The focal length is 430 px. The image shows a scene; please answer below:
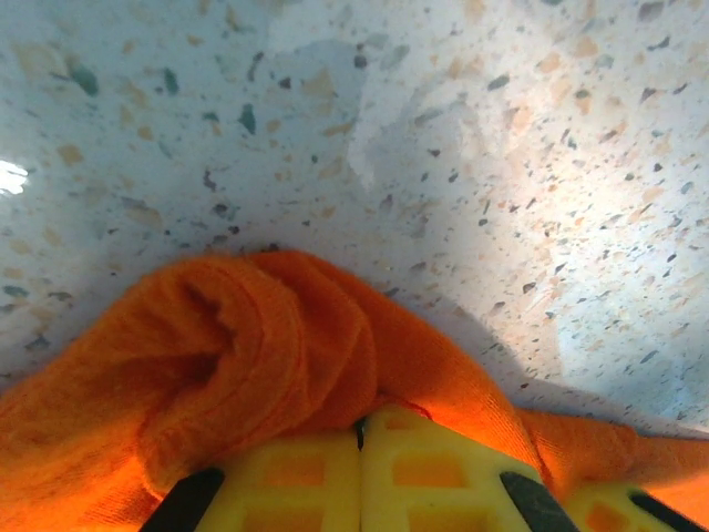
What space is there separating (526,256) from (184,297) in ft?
0.199

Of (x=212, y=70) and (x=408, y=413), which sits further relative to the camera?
(x=408, y=413)

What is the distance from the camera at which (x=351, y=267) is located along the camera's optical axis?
2.79 inches

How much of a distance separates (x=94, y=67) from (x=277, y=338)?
3.9 centimetres

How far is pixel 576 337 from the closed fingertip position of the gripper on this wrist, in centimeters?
5.7

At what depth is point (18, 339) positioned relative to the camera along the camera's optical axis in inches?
2.43

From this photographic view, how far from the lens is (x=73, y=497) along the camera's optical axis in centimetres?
7.2

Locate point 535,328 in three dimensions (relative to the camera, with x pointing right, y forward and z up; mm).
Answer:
(41, 97, -14)

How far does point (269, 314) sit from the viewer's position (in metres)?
0.061

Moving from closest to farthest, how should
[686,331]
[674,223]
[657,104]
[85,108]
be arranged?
1. [85,108]
2. [657,104]
3. [674,223]
4. [686,331]

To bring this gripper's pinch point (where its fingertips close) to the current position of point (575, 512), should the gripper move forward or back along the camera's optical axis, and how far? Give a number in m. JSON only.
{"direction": "forward", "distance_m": 0.042}

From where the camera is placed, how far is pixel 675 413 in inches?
6.24

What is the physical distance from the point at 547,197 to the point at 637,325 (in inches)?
2.37

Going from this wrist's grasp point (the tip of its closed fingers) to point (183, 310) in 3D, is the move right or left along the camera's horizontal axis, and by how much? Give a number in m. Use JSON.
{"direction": "left", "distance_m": 0.025}

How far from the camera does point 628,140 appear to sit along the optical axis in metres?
0.070

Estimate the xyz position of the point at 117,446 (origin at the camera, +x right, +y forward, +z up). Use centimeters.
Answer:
(-3.8, 6.9, -2.9)

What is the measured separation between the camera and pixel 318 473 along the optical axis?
0.209 ft

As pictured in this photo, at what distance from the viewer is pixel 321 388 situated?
7.1 centimetres

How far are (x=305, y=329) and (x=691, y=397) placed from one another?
0.158 meters

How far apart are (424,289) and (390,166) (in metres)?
0.027

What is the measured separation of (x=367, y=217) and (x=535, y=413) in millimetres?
85

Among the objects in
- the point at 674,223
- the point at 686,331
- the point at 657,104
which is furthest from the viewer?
the point at 686,331

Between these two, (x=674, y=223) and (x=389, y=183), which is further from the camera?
(x=674, y=223)

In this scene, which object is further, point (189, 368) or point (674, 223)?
point (674, 223)

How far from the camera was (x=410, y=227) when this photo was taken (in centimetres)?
6.9

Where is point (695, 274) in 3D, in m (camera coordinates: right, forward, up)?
(0.082, 0.102, -0.002)

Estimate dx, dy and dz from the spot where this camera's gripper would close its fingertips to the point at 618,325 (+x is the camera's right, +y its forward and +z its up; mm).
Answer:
(65, 14, 19)
